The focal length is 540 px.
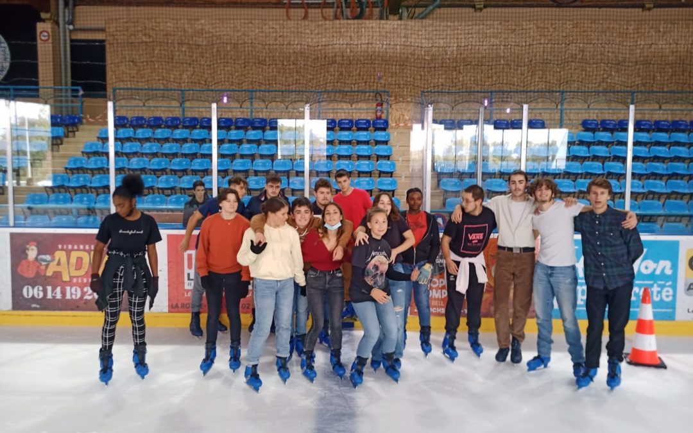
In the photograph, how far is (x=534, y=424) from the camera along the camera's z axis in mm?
3773

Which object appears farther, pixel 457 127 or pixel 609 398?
pixel 457 127

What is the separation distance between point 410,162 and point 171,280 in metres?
3.16

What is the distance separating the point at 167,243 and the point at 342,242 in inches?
106

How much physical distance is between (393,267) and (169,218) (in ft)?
10.8

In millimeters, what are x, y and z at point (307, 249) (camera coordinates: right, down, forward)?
(-324, 273, 4539)

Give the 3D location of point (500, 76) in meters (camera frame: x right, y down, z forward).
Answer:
(3.68, -3.34, 12.96)

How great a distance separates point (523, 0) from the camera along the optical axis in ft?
44.9

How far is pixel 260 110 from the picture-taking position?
11984 mm

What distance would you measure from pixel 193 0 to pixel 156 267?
11150 mm

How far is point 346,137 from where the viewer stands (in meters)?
10.1

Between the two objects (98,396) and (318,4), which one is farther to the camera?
(318,4)

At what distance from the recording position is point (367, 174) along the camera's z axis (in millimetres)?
9672

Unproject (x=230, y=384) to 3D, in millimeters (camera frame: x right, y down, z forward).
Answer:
(-955, 1386, 4480)

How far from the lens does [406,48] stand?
12.8 meters

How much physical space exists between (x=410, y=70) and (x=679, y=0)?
7.00 meters

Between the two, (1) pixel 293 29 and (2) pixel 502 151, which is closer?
(2) pixel 502 151

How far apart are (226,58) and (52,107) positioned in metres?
4.02

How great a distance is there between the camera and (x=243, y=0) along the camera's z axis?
1372 centimetres

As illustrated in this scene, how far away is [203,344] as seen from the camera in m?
5.58

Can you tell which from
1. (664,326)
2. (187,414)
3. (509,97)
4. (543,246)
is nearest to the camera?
(187,414)

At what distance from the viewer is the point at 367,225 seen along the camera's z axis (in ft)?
14.7

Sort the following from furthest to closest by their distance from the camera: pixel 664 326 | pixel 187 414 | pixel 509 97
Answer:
pixel 509 97 → pixel 664 326 → pixel 187 414
